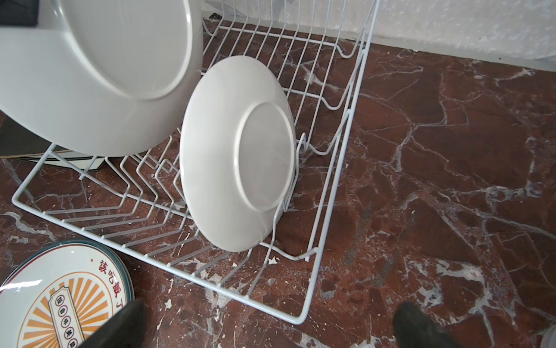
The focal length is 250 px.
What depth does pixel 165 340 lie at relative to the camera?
1.005ft

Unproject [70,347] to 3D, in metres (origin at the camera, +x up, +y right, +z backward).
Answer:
(-0.197, -0.253, -0.297)

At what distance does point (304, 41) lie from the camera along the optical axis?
45.7 centimetres

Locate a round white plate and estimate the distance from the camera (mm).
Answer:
[91,51], 150 mm

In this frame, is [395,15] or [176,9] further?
[395,15]

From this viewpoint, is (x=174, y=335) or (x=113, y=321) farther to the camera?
(x=174, y=335)

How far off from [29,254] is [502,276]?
632 millimetres

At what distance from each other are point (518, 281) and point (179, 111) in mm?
413

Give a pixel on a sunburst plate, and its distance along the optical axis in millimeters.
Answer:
(45,319), 310 millimeters

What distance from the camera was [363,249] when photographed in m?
0.33

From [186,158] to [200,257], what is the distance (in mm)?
181

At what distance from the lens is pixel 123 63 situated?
167mm

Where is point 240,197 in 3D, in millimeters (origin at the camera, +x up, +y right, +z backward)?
(-22, -38, -248)

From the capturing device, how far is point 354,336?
297 millimetres

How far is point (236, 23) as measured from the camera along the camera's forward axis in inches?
20.43

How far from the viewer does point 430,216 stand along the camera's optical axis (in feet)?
1.12

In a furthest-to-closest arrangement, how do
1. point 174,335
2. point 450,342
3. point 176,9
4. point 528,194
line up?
point 528,194 → point 174,335 → point 176,9 → point 450,342

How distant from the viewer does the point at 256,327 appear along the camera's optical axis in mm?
306

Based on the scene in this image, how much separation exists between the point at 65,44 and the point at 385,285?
36.6cm
